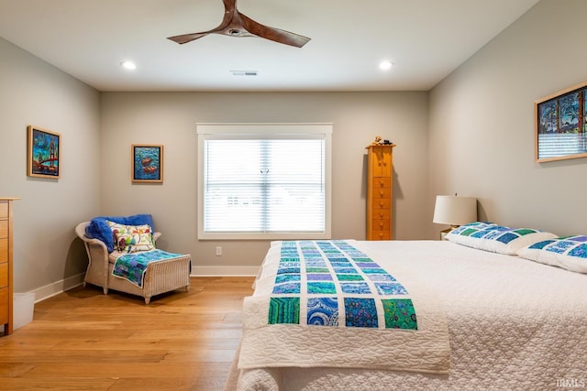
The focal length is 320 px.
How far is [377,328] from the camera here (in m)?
1.21

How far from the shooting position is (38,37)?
2992mm

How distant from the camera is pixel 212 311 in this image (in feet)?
10.2

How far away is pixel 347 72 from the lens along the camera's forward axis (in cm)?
384

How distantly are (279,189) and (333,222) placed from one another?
0.90 meters

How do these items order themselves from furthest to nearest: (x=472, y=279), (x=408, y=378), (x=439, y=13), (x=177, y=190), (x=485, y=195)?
(x=177, y=190) → (x=485, y=195) → (x=439, y=13) → (x=472, y=279) → (x=408, y=378)

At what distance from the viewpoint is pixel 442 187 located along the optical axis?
4117mm

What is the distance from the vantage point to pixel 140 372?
6.66 ft

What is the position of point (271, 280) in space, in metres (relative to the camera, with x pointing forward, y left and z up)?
(1.56, 0.10, -0.41)

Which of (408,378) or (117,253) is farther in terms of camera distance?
(117,253)

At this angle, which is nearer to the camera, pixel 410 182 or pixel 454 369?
pixel 454 369

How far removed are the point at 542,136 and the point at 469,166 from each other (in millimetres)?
1078

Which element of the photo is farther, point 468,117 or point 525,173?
point 468,117

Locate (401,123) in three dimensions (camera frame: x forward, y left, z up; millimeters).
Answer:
(4539, -1519, 1021)

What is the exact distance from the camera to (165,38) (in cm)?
300

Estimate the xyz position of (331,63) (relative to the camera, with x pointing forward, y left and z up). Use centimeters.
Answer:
(358, -42, 147)

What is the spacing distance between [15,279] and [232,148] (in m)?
2.76

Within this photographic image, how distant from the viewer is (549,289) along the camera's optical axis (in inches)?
54.6

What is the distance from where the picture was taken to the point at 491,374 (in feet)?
3.94

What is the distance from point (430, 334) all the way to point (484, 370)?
241 mm

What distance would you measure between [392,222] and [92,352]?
3.67m

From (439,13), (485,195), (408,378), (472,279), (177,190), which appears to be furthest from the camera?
(177,190)

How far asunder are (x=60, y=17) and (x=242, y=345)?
3055 mm
